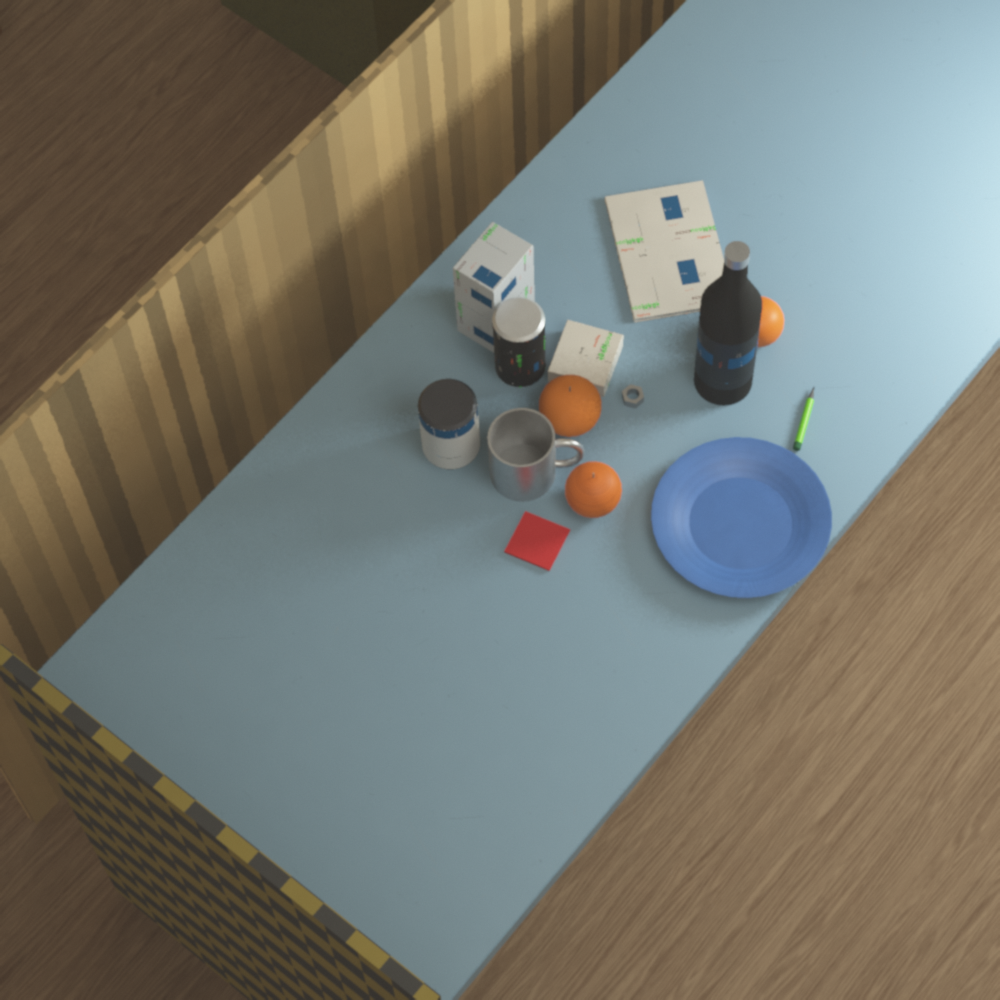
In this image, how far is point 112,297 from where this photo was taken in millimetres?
4081

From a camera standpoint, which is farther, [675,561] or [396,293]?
[396,293]

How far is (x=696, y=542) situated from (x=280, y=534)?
0.522 m

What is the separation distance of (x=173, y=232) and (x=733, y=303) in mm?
1544

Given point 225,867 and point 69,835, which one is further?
point 69,835

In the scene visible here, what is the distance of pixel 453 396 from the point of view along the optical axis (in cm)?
295.0

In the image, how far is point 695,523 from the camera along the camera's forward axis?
9.772ft

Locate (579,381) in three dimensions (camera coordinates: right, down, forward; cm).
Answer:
(10.0, -14.9, 300.2)

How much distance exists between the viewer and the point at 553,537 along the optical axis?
2.974m

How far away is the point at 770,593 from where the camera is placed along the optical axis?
114.59 inches

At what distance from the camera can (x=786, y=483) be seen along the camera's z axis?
299.5 centimetres

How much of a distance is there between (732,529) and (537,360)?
1.081 feet

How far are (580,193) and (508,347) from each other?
0.332m

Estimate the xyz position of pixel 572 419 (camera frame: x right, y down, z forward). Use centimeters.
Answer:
(9.1, -10.1, 298.9)

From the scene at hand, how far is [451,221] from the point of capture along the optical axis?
3603mm

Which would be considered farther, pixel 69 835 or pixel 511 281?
pixel 69 835

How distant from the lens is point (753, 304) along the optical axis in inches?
113.62
